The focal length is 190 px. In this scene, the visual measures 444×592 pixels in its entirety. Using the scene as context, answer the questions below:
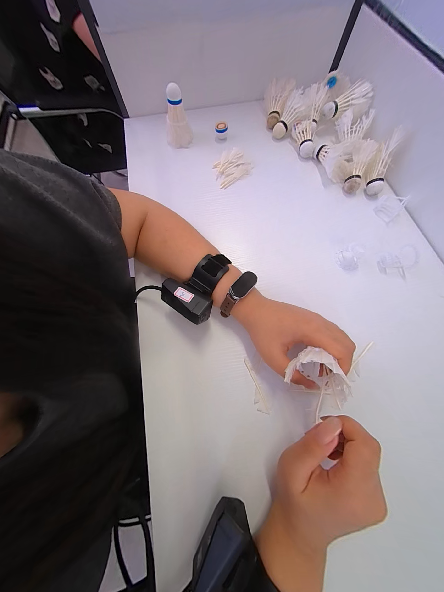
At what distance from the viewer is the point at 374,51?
0.423 meters

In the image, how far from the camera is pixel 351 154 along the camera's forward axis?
36.3cm

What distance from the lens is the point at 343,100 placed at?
1.249 ft

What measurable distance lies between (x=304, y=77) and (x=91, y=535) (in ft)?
3.168

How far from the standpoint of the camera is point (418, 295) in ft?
0.974

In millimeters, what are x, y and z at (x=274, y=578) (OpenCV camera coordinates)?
(43, 232, 157)

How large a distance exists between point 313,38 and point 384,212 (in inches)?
17.81

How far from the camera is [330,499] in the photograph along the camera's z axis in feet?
0.486

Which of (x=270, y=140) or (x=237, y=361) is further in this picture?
(x=270, y=140)

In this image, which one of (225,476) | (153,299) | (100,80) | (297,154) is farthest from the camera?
(100,80)

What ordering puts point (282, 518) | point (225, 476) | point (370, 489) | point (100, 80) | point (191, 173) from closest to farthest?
point (370, 489) → point (282, 518) → point (225, 476) → point (191, 173) → point (100, 80)

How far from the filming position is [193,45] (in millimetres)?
396

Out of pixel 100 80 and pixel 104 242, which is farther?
pixel 100 80

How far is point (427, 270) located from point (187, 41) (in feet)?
2.074

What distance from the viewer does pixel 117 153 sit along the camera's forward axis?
81.0cm

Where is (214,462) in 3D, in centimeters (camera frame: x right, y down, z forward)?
(-0.9, 19.6, 22.5)

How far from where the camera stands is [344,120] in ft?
1.243

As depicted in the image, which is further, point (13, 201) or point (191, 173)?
point (191, 173)

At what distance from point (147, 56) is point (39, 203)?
0.672m

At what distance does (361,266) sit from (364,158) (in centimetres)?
20.6

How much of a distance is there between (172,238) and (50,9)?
757 millimetres

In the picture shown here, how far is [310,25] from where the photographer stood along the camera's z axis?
1.335 ft

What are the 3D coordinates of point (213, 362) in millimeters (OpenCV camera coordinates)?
(-12, 93, 269)
